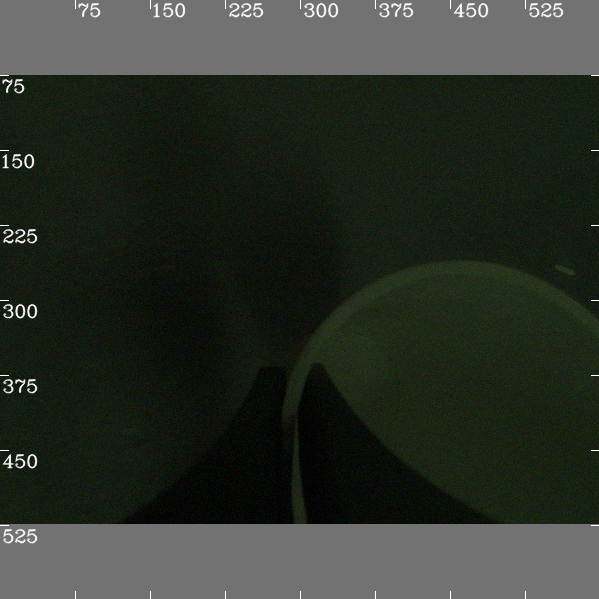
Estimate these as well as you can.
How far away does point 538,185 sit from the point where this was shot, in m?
0.356 meters
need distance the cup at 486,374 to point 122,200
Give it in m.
0.269 meters
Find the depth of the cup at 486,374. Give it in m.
0.143 meters
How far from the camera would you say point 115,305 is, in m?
0.305 meters
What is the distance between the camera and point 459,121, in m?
0.368 meters
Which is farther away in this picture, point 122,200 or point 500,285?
point 122,200
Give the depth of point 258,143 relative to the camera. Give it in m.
0.349 meters
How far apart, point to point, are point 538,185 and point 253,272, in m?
0.226 meters
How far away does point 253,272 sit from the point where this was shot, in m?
0.319 meters
